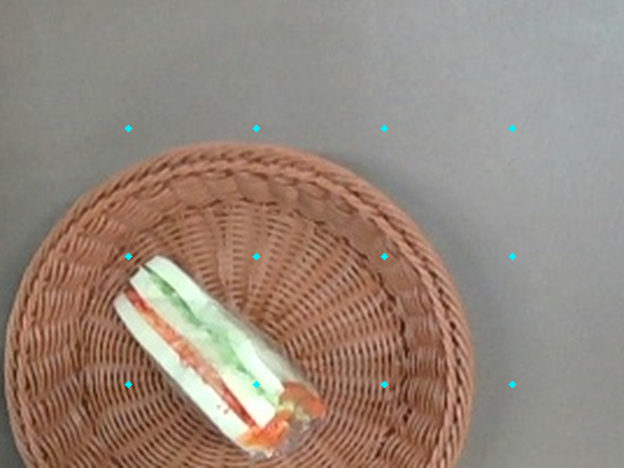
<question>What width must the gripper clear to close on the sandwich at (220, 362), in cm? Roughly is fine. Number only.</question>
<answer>5</answer>
